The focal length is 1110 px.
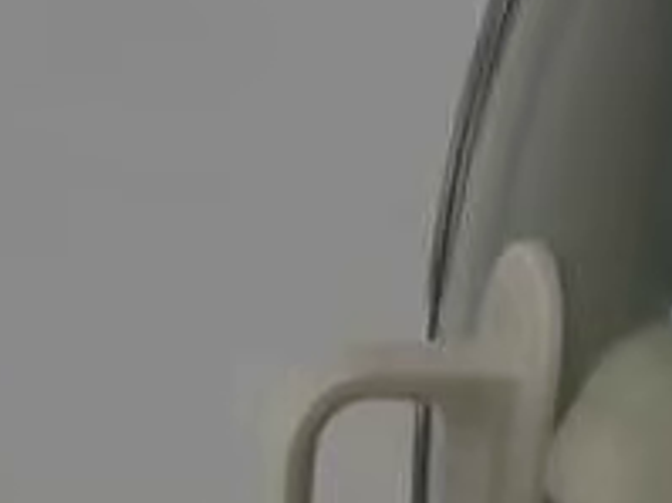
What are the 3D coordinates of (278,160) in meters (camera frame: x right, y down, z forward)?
(-0.025, -0.037, 0.468)

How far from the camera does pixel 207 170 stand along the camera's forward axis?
0.464 metres

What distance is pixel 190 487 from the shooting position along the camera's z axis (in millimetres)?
488

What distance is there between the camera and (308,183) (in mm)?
472

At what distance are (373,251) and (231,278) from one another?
6.2cm

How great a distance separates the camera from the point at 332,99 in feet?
1.534

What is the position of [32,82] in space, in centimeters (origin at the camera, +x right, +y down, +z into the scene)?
(-12.3, -6.8, 44.6)

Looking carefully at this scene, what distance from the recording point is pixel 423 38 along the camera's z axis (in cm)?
47.0

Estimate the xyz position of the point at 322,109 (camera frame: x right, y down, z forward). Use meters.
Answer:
(-0.007, -0.058, 0.467)

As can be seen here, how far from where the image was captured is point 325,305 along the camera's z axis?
483mm

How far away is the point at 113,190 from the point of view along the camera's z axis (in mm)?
458

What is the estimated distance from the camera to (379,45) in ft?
1.532

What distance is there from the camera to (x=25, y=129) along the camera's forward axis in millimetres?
449

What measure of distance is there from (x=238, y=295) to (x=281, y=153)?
0.063 meters
